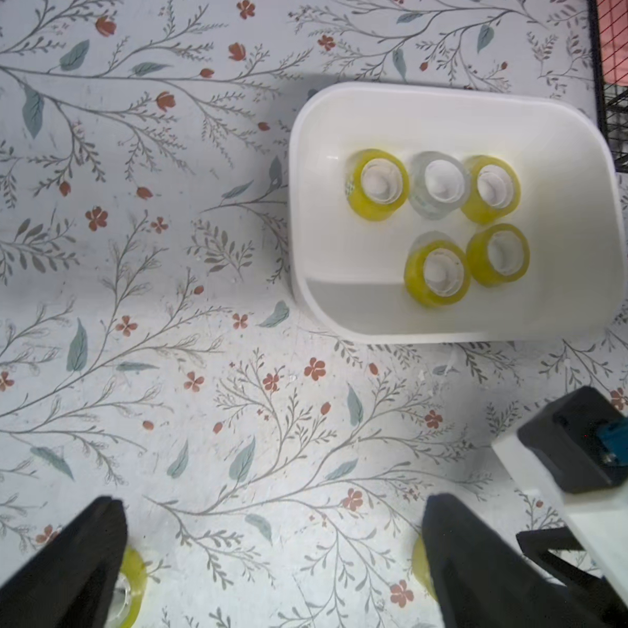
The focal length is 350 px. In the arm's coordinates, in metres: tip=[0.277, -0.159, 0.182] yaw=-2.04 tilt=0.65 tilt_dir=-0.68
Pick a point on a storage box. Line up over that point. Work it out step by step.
Storage box: pixel (556, 304)
Where the gripper would land: (234, 425)
Offset right in the image ≈ 0.257 m
Offset up in the image ≈ 0.086 m
Image right, in the arm's axes = (cos(yaw), sin(yaw)) = (cos(-2.04), sin(-2.04)) = (-0.452, -0.892)
Image up, in the arm's axes = (-sin(yaw), cos(yaw)) = (0.892, -0.452)
Move = offset right · image right + offset up · image up = 0.257 · (-0.452, -0.892) + 0.086 · (0.892, -0.452) = (-0.039, -0.268) m
Target = tip + move = (0.277, -0.159) + (-0.039, -0.268) = (0.238, -0.427) m
Length of the move = √((-0.039)² + (-0.268)²) = 0.271 m
Lined up before moving (within 0.02 m)? 0.271 ≥ 0.02, so no
